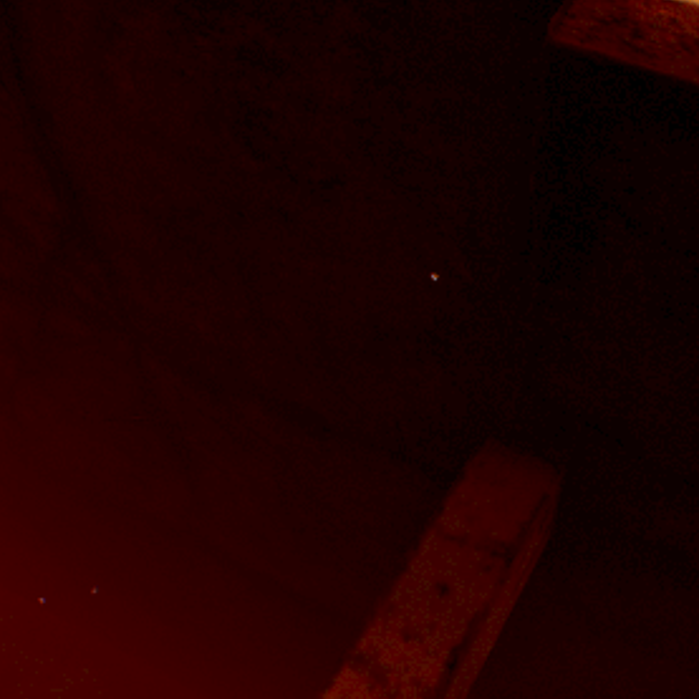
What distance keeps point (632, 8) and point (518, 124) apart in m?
0.66

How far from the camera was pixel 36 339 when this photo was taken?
554cm

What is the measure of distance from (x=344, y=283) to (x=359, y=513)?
1776mm

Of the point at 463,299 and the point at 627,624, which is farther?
the point at 627,624

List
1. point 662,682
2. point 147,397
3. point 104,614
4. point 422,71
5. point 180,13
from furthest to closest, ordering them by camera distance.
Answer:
point 104,614 > point 147,397 > point 662,682 > point 180,13 > point 422,71

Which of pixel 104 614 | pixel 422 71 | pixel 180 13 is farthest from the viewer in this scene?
pixel 104 614

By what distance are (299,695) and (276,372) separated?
534 centimetres

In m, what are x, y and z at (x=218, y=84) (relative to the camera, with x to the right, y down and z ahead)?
(-0.44, -0.94, 3.22)

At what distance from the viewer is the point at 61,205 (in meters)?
4.25

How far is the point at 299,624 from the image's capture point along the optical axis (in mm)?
6724

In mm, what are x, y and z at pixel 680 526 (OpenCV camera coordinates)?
(1447, 775, 3273)

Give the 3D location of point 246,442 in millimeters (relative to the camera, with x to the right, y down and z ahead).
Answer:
(-576, 586, 5003)

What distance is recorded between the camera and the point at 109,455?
6383mm

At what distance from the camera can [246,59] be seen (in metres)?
3.07

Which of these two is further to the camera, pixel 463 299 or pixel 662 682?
pixel 662 682

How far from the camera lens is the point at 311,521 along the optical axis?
520cm

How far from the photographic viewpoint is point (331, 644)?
21.8 ft

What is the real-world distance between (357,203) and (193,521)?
12.9 ft

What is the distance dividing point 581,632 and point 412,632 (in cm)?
194

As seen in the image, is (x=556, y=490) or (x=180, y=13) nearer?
(x=180, y=13)

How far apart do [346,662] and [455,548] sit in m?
0.62

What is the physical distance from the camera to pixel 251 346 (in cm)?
431

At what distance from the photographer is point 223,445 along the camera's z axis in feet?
17.3
